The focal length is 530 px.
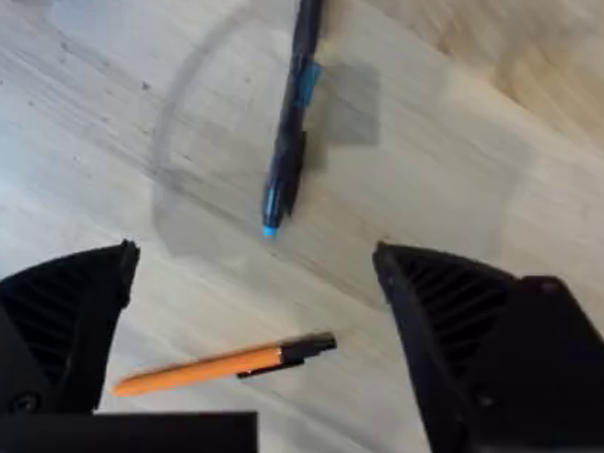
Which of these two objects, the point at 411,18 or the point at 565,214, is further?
the point at 565,214

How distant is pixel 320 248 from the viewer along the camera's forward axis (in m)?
0.309

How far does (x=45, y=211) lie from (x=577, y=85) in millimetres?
297

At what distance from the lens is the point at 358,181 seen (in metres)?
0.296

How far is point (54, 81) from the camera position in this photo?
27.0 centimetres

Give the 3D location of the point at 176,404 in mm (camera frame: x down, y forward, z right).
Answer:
(119, 346, -84)

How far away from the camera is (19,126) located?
0.911ft

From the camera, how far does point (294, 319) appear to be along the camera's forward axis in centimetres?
32.5

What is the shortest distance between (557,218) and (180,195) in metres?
0.210

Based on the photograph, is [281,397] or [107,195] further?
[281,397]

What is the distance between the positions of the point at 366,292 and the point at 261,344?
73 millimetres

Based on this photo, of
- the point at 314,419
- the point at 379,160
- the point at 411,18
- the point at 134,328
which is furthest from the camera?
the point at 314,419

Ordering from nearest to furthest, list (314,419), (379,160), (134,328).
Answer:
(379,160)
(134,328)
(314,419)

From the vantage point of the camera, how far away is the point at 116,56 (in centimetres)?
26.8

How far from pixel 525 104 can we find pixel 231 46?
0.509ft

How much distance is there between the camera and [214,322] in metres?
0.325

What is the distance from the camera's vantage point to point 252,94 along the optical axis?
0.911 ft

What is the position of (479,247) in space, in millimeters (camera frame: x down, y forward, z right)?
(12, 311, 100)

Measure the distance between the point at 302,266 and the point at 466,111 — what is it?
12.3cm

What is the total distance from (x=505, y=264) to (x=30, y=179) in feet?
0.906

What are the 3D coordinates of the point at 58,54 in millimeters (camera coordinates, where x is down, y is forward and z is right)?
(-91, 266, -128)

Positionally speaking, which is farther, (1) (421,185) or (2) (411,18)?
(1) (421,185)

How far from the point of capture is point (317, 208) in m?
0.300
